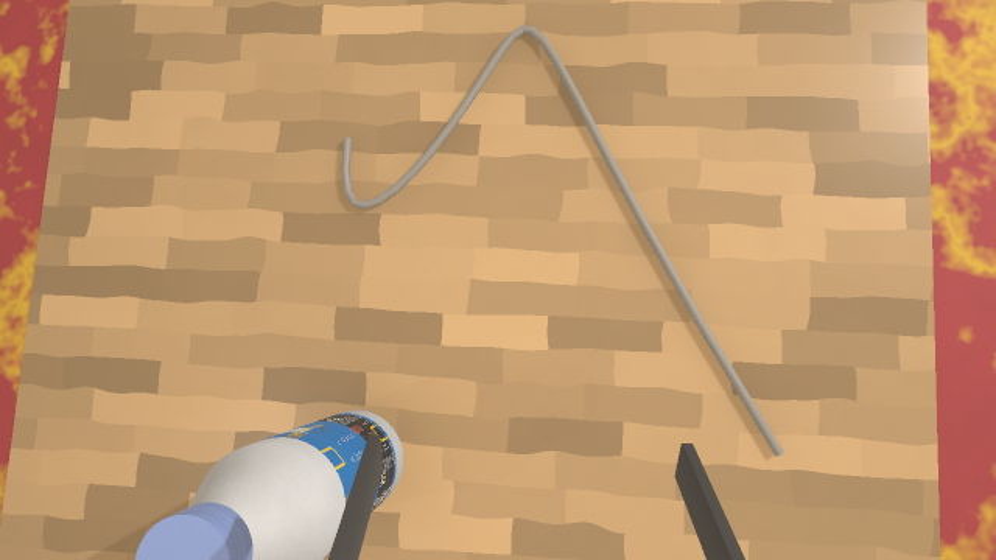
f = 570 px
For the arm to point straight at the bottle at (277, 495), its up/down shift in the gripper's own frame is 51 mm down.
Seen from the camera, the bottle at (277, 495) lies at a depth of 199 mm.
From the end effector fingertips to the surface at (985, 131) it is 331 mm.
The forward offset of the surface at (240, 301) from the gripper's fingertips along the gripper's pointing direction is 188 mm.
